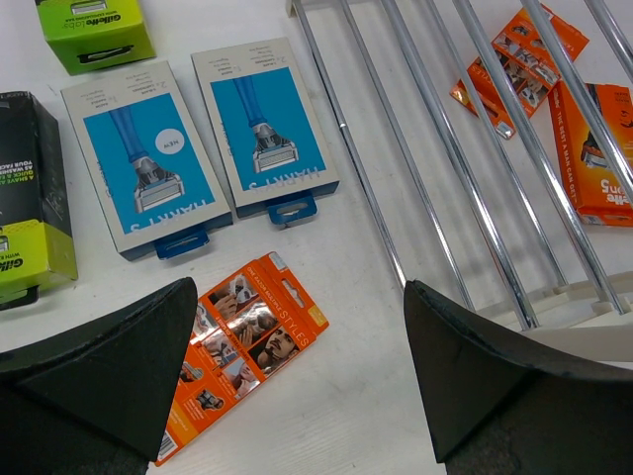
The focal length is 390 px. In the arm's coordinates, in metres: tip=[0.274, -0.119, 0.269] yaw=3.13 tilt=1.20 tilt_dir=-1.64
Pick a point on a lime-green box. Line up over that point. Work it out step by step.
Lime-green box: pixel (93, 35)
Going straight down, the gripper lands at: (278, 333)
Gap right in the image ~ -0.203 m
Gap up in the image ~ 0.292 m
Image right, in the arm's axes = (cos(yaw), sin(yaw)) = (cos(3.13), sin(3.13)) = (-1.000, 0.012)
Image up, in the arm's axes = (-sin(yaw), cos(yaw)) = (-0.012, -1.000)
Move = gap right * image right + gap up * image up = -0.203 * (-1.000, 0.012) + 0.292 * (-0.012, -1.000) = (0.199, -0.294) m
Target = tip + move = (0.274, -0.119) + (0.199, -0.294) = (0.473, -0.413) m
Distance to move = sqrt(0.199**2 + (-0.294)**2) = 0.355 m
Lined up before the move (within 0.02 m)? 0.355 >= 0.02, so no
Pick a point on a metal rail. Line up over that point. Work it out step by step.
Metal rail: pixel (377, 81)
Going straight down, the gripper lands at: (278, 333)
Gap right in the image ~ 0.109 m
Gap up in the image ~ 0.304 m
Image right, in the arm's axes = (cos(yaw), sin(yaw)) = (cos(3.13), sin(3.13)) = (-1.000, 0.012)
Image up, in the arm's axes = (-sin(yaw), cos(yaw)) = (-0.012, -1.000)
Move = gap right * image right + gap up * image up = 0.109 * (-1.000, 0.012) + 0.304 * (-0.012, -1.000) = (-0.113, -0.303) m
Target = tip + move = (0.274, -0.119) + (-0.113, -0.303) = (0.161, -0.422) m
Distance to move = sqrt((-0.113)**2 + (-0.303)**2) = 0.323 m
Lined up before the move (within 0.02 m)? 0.323 >= 0.02, so no
